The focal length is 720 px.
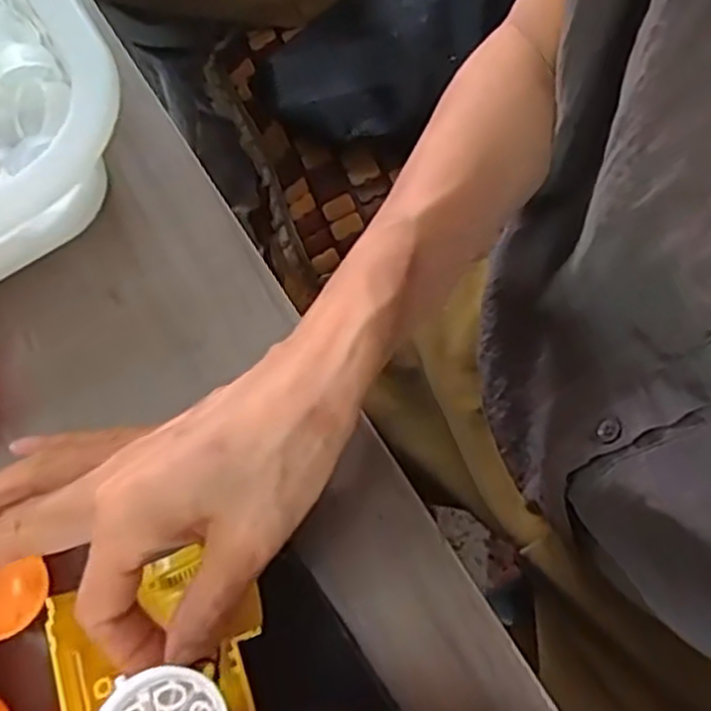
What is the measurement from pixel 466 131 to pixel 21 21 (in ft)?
0.717

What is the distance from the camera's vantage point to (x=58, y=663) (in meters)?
0.299

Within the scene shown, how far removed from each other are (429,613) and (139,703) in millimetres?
119

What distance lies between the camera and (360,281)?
11.14 inches

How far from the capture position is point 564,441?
35.1 cm

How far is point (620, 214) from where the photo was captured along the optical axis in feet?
0.866

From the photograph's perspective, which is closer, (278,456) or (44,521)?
(278,456)

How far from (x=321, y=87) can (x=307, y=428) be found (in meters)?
0.394

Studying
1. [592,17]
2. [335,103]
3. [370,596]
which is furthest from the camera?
[335,103]

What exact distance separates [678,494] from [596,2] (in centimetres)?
20.7

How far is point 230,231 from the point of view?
374 millimetres

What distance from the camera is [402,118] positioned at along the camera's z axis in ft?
1.765

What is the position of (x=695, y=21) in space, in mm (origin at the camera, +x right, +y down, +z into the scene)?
(105, -103, 195)

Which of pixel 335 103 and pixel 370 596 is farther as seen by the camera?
pixel 335 103

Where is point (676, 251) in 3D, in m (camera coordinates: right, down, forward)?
(0.119, -0.038, 0.248)

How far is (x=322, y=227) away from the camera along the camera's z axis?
62.6 cm

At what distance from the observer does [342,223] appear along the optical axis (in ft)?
2.026

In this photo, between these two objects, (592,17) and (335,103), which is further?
(335,103)

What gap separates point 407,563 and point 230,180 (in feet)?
2.709

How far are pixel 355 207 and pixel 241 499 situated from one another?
15.59 inches

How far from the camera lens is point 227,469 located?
0.862 feet

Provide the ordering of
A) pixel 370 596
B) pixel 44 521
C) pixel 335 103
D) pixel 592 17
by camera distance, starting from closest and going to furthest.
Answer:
pixel 592 17, pixel 44 521, pixel 370 596, pixel 335 103

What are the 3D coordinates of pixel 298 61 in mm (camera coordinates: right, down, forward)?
(-47, -246, 577)
